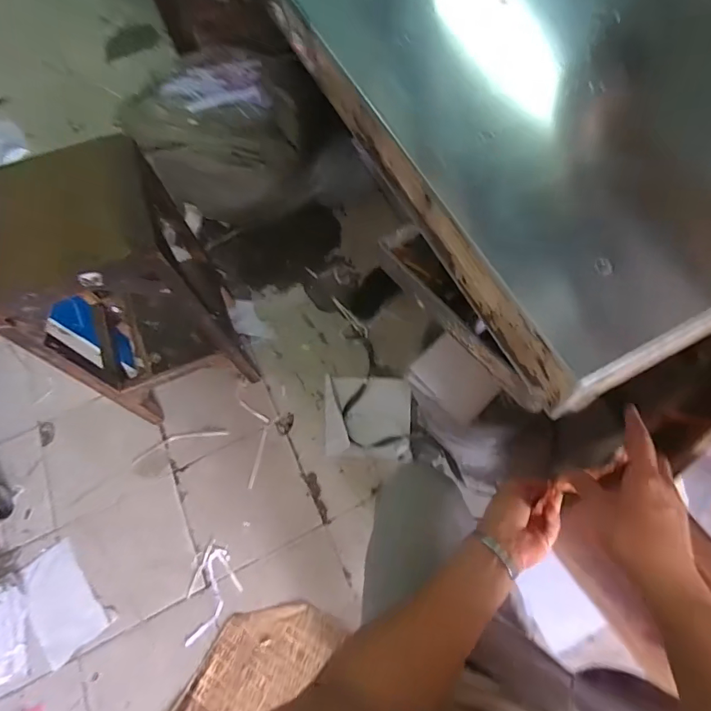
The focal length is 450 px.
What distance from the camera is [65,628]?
1.029 meters

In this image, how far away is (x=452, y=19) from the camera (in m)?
0.938

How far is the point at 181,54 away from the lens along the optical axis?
55.13 inches

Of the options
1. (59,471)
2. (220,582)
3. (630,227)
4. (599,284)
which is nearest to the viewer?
(630,227)

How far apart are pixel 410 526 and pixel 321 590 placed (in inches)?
21.93

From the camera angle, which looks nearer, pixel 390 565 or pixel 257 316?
pixel 390 565

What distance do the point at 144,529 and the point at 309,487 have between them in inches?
15.65

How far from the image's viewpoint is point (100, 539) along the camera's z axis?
3.693 feet

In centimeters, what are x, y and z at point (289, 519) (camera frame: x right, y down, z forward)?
(-15.0, 39.1, 109.2)

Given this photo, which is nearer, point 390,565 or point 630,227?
point 390,565

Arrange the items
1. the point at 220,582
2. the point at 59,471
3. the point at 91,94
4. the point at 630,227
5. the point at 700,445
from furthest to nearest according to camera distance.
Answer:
the point at 91,94 → the point at 59,471 → the point at 220,582 → the point at 630,227 → the point at 700,445

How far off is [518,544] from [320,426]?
753 millimetres

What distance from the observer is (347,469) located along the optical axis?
3.654ft

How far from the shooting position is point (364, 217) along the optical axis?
4.417 ft

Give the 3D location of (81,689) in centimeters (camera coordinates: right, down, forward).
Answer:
(-55.8, 69.1, 99.4)

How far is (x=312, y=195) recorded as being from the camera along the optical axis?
4.497 ft

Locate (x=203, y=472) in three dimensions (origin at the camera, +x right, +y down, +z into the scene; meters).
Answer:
(-0.372, 0.295, 1.175)

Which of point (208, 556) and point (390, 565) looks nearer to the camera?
point (390, 565)

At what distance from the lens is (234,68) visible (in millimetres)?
1180

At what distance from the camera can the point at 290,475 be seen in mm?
1138

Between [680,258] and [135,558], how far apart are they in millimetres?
1272

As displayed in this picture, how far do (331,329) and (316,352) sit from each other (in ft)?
0.252

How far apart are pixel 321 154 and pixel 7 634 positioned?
1.366 metres
